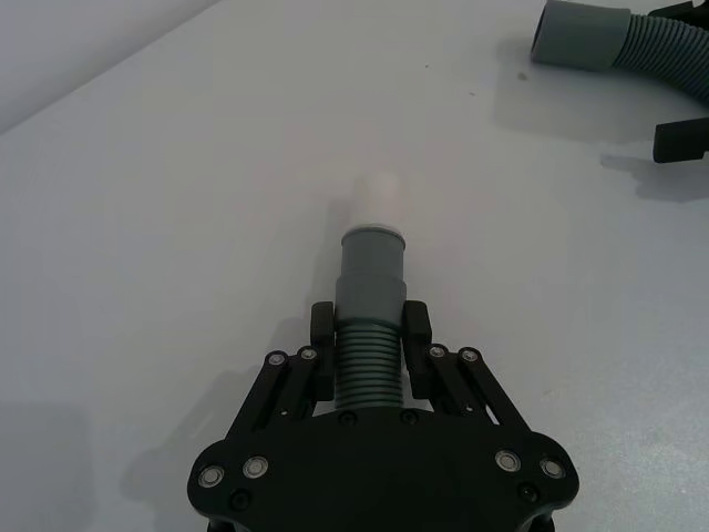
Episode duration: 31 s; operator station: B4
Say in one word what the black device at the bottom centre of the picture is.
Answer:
Gripper
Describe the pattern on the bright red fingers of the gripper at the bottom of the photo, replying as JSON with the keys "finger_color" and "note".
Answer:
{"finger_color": "black", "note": "The gripper's fingers are plain black, not bright red, and have no visible pattern."}
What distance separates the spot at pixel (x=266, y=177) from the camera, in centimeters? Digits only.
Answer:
21.8
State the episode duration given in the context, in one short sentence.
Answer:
The episode duration is 31 s.
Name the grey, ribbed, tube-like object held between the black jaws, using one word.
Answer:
Hose
